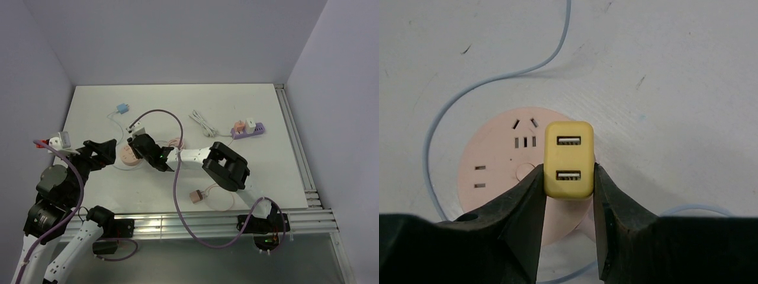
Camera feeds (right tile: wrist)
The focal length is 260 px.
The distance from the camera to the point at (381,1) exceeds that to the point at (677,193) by 6.9 cm.
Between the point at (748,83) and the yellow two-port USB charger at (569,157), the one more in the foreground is the yellow two-port USB charger at (569,157).
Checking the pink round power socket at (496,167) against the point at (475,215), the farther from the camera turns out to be the pink round power socket at (496,167).
